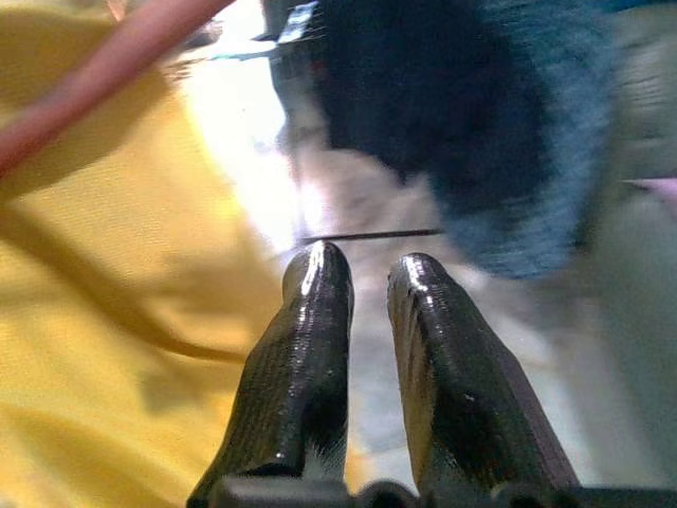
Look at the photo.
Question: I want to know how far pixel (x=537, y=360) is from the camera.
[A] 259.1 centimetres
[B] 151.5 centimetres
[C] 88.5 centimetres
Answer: C

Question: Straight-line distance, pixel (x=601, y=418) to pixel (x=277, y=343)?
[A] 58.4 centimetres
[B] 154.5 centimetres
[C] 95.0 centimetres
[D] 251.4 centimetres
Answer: C

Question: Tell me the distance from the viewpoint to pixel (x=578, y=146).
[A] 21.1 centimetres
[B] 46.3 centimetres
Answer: B

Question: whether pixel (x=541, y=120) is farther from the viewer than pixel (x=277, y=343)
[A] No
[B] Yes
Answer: B

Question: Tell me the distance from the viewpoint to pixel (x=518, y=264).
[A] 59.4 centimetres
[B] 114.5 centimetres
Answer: A

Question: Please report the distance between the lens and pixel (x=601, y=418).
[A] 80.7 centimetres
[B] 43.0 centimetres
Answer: A

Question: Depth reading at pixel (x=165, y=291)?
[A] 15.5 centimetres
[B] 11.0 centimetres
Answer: A

